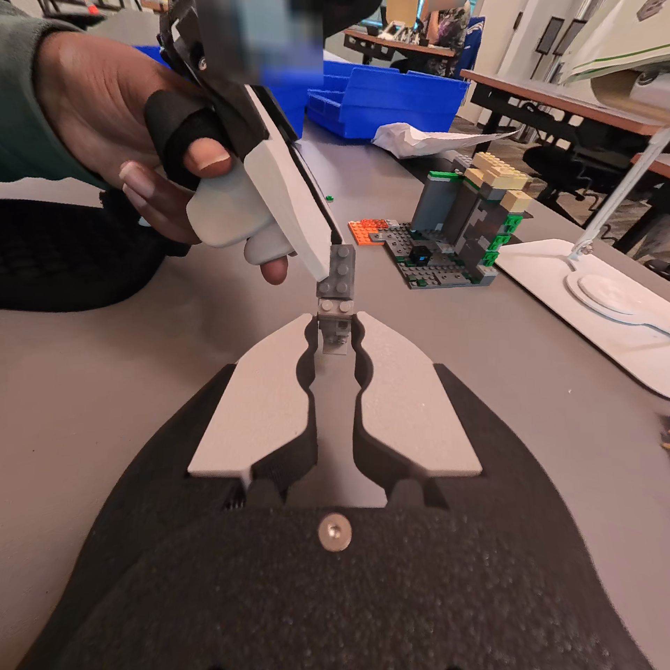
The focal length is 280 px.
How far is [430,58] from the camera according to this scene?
2768 millimetres

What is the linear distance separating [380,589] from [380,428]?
0.03 meters

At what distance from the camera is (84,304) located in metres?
0.21

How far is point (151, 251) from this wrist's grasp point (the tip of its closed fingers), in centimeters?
20.1

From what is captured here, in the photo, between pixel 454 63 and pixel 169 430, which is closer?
pixel 169 430

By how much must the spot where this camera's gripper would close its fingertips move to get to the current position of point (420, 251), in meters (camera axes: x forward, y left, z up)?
(0.154, -0.091, 0.080)

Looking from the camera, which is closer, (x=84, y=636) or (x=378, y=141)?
(x=84, y=636)

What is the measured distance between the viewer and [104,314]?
212 millimetres

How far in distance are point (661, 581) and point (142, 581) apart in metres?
0.24

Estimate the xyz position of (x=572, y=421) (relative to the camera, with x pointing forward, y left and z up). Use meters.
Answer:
(0.205, -0.173, -0.063)

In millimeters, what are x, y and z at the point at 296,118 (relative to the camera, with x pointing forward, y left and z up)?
(490, 67, 377)

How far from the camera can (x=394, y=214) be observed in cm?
39.1

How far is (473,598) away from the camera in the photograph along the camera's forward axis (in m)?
0.04

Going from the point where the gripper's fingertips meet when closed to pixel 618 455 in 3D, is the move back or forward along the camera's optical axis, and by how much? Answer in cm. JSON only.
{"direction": "forward", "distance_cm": 4.8}

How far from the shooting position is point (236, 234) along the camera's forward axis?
128 mm

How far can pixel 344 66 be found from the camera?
0.63m

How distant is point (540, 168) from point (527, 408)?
2.34 meters

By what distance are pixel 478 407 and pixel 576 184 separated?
235.1cm

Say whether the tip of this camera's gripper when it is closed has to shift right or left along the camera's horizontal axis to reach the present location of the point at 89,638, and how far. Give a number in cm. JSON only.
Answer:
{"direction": "left", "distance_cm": 3.4}

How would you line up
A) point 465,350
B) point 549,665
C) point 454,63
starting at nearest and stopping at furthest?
point 549,665 → point 465,350 → point 454,63

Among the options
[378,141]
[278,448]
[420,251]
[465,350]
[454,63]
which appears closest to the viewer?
[278,448]

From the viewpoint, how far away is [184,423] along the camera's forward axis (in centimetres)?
7.4

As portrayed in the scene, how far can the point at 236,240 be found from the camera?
0.426 ft

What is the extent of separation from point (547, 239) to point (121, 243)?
19.96 inches

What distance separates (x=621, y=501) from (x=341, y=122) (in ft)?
2.08

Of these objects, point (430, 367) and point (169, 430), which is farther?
point (430, 367)

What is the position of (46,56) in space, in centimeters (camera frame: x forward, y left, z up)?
(13.5, 13.9, 13.4)
